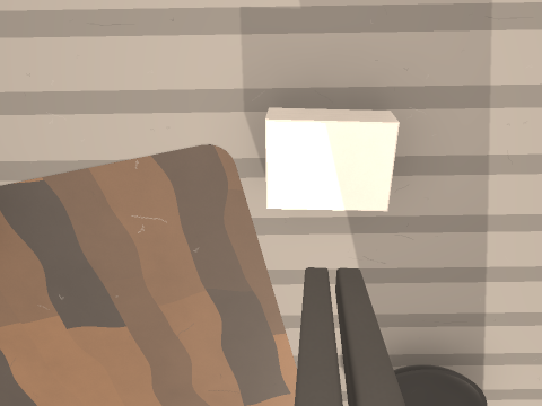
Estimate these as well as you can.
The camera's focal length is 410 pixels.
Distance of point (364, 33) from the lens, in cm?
19.8 cm.

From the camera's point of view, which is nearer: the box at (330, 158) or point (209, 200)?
The box at (330, 158).

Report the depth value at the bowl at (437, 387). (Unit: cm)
29.9 cm.

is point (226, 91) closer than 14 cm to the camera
No.

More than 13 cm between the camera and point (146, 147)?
Yes.

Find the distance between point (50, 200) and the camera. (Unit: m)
0.253 m.

